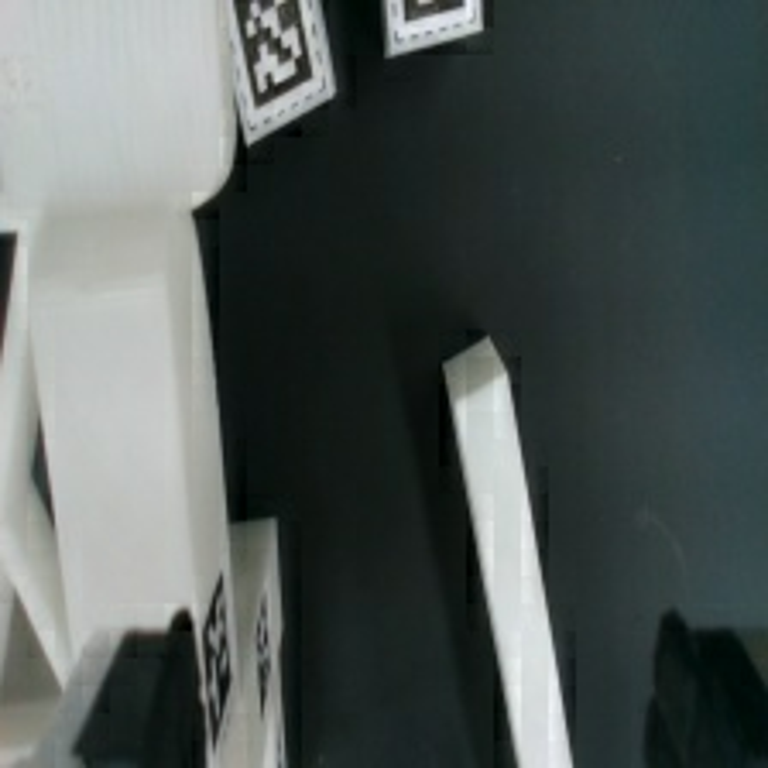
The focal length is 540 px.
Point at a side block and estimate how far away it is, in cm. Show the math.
Position in the image: (478, 385)
Edges: (482, 561), (536, 552)
Size in the image = sqrt((536 - 482)^2 + (561 - 552)^2) = 55 px
Actual size: about 2.1 cm
Distance from the camera = focal length * actual size / size in the image = 540 * 2.1 / 55 = 20.6 cm
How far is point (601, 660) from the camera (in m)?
0.253
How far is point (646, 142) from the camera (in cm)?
21.5
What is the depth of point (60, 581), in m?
0.136
